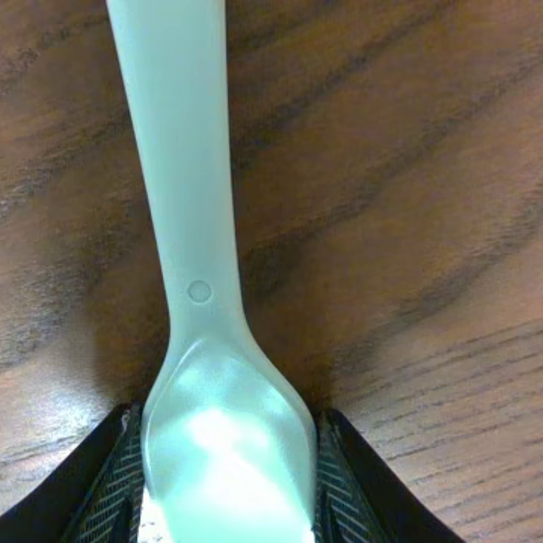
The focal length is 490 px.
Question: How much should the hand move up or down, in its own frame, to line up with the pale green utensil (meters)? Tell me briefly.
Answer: Target offset 0.010m up.

